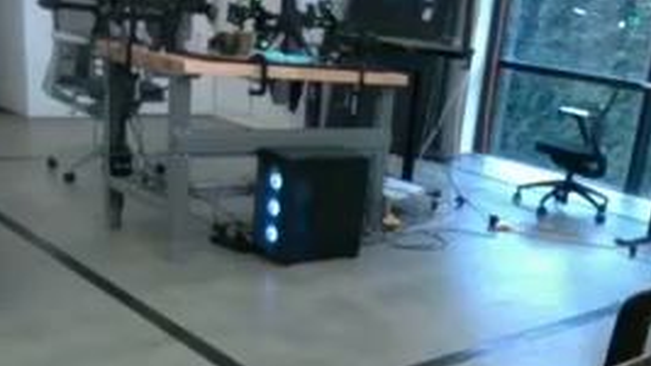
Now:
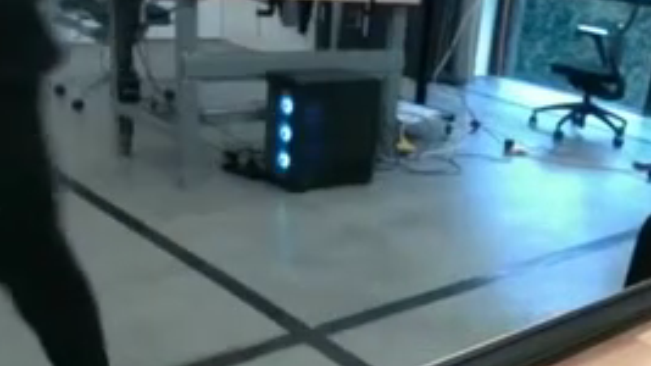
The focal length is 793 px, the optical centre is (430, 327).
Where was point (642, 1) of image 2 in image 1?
[621, 84]
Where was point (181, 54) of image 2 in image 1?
[174, 130]
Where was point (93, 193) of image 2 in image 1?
[81, 264]
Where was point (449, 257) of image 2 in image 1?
[434, 331]
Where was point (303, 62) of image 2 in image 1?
[293, 139]
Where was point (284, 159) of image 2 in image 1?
[271, 233]
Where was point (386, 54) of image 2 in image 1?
[374, 133]
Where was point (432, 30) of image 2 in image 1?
[419, 110]
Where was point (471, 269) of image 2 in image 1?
[456, 343]
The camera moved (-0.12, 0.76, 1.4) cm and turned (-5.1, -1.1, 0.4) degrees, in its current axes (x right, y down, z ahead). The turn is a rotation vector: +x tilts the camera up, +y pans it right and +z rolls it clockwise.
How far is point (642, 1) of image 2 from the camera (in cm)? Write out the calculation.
Match in image 1: (621, 84)
Lens distortion: small
Without the rotation = (621, 84) rotated by (5.1, 1.1, -0.4) degrees = (642, 2)
Shift in y = 2 - 1 = 1 px, too small to triangulate
Depth by eye ≈ 479.4 cm
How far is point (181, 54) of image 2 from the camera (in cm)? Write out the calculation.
Match in image 1: (174, 130)
Lens distortion: small
Without the rotation = (174, 130) rotated by (5.1, 1.1, -0.4) degrees = (183, 56)
Shift in x = 183 - 181 = 2 px, too small to triangulate
Depth by eye ≈ 319.1 cm
